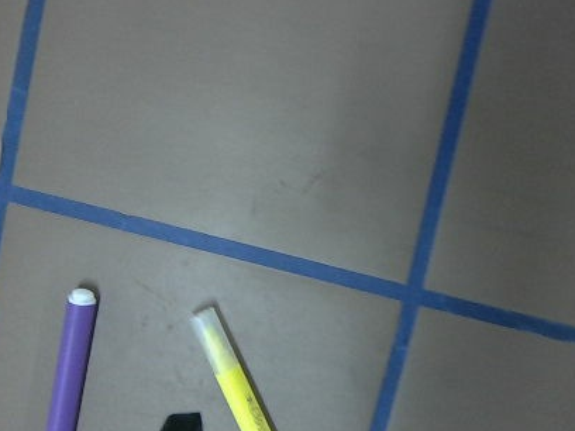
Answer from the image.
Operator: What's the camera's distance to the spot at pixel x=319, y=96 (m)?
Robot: The spot at pixel x=319, y=96 sits about 0.365 metres away.
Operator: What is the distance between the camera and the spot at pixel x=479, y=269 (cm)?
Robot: It's roughly 37.2 centimetres from the lens.
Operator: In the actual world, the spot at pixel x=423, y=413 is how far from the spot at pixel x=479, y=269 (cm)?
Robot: It's about 9.3 centimetres.
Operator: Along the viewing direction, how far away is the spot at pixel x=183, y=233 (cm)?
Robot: The spot at pixel x=183, y=233 sits about 38.4 centimetres away.
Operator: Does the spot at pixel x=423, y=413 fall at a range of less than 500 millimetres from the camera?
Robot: yes
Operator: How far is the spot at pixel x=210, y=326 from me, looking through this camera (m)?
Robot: Its depth is about 0.385 metres.
